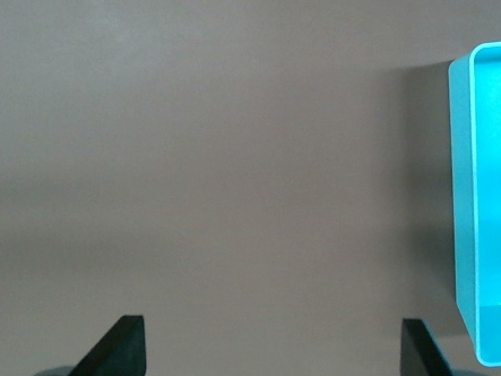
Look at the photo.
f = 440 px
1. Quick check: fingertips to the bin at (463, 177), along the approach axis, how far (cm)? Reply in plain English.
29.0 centimeters from the fingertips.
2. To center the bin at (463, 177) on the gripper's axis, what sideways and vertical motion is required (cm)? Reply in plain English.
Approximately 17.6 centimeters to the right and 1.6 centimeters up.
